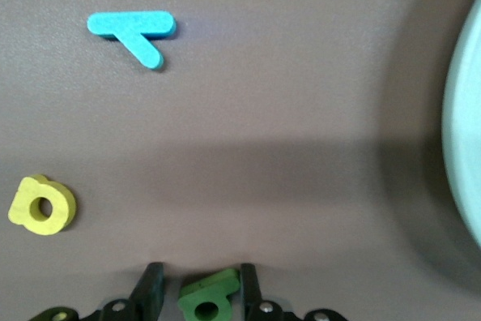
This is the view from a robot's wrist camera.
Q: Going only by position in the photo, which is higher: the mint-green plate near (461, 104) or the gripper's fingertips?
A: the mint-green plate near (461, 104)
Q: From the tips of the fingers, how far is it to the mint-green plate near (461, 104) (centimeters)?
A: 13.8
